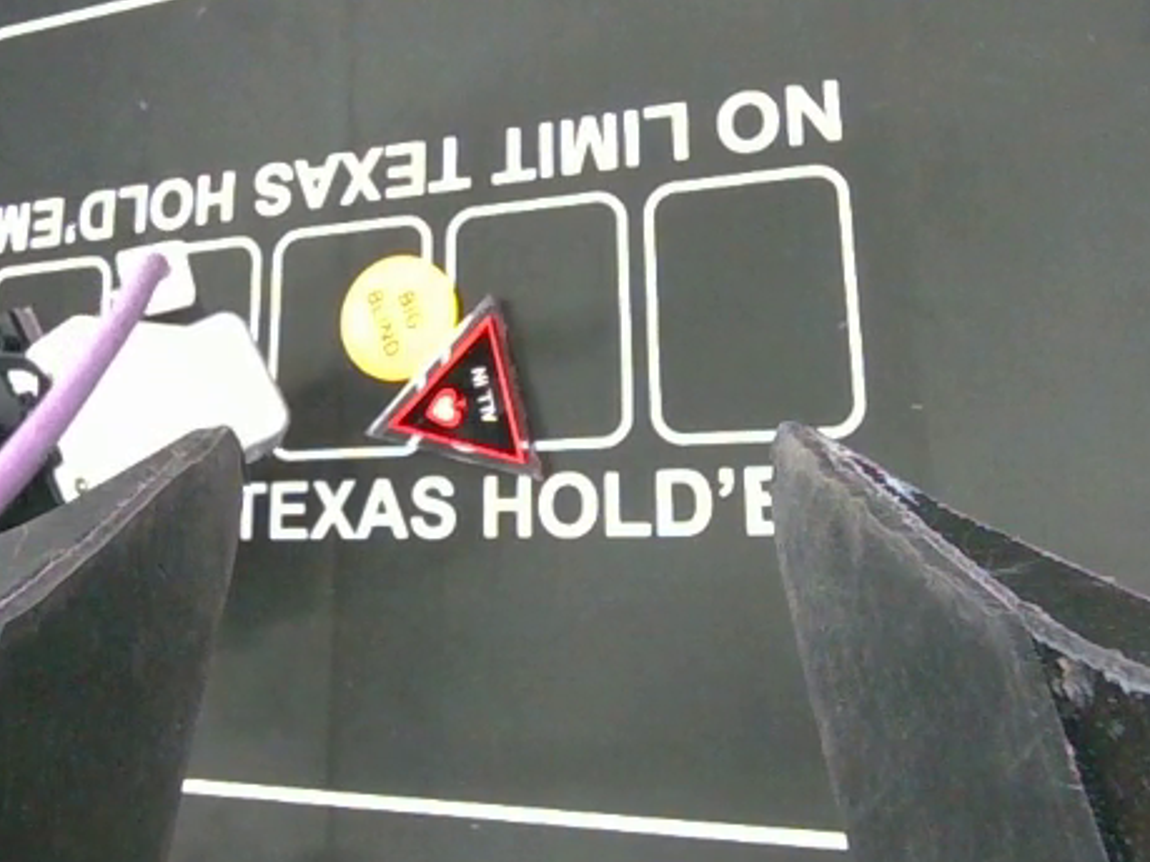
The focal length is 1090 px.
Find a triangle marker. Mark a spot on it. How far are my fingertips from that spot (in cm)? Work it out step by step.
Where the fingertips would meet: pixel (494, 511), depth ≈ 14.8 cm
Triangle marker: pixel (454, 409), depth ≈ 40.3 cm
Ahead = object depth − fingertip depth = 40.3 − 14.8 = 25.5 cm
Right of the fingertips ≈ -1.8 cm
Down from the fingertips ≈ 0.8 cm
Straight-line distance = √(ahead² + right² + down²) = √(25.5² + (-1.8)² + 0.8²) = 25.6 cm
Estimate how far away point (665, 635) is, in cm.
36.5
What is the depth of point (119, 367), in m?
0.31
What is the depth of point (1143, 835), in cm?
6.3
